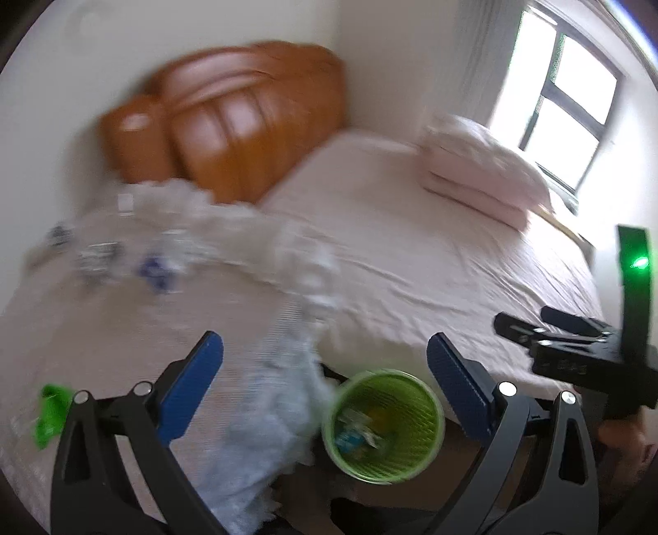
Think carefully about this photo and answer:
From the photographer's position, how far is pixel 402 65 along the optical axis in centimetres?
114.7

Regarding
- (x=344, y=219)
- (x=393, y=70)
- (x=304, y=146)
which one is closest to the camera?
(x=344, y=219)

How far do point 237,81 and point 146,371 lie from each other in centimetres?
79.9

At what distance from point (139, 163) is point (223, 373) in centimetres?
50.4

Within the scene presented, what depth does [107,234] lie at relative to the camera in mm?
333

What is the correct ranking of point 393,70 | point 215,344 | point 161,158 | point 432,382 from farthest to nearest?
point 393,70
point 432,382
point 161,158
point 215,344

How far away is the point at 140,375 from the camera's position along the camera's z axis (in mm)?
204

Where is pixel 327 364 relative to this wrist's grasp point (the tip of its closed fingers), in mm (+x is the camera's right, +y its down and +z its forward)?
(6, 216, 503)

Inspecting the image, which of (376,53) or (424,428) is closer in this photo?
(424,428)

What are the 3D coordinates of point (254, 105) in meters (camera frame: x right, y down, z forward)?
(-0.233, -0.539, 0.694)

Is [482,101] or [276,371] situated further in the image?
[482,101]

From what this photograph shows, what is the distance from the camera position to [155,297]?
0.879 feet

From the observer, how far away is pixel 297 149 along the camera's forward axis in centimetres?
102.2

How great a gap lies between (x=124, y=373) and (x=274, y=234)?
25.8 centimetres

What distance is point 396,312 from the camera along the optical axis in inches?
26.20

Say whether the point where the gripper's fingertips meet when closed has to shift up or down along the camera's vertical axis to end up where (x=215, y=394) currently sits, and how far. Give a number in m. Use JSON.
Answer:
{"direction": "down", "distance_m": 0.088}

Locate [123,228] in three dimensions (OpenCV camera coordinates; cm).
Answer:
(-35.9, -7.1, 34.2)

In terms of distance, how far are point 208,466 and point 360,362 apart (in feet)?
1.576

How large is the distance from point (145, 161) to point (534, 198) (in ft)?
4.886

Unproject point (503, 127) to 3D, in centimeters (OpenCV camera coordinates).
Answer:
(156.1, -122.7, 154.2)

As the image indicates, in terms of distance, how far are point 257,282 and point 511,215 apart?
4.161ft

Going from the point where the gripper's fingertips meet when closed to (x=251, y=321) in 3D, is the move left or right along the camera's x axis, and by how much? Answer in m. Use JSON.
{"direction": "left", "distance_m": 0.080}

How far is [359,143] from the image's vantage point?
1.360 m

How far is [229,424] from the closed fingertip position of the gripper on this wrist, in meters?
0.161

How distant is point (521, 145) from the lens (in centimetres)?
157.9

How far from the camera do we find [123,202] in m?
0.388

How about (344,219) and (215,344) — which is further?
(344,219)
